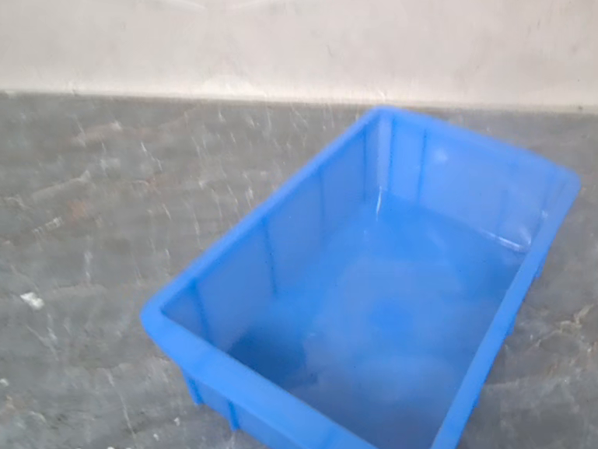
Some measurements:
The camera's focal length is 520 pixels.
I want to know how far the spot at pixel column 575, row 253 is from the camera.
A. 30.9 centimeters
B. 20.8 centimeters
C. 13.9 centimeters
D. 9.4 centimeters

A

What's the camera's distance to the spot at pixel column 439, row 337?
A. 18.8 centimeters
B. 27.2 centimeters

B

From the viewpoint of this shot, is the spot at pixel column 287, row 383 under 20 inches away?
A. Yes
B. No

A

